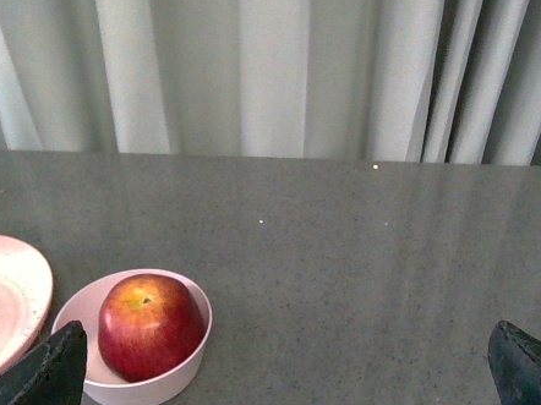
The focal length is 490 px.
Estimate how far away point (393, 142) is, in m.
0.681
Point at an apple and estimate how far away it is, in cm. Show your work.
Location: (151, 323)
Edge pixels: (99, 348), (193, 301)
Size in the image = √((193 − 99)² + (348 − 301)²) = 105 px
Physical size ≈ 7.6 cm
Depth = focal length × physical size ÷ size in the image = 490 × 7.6 ÷ 105 = 35.5 cm
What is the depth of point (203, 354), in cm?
40.4
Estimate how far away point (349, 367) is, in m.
0.391
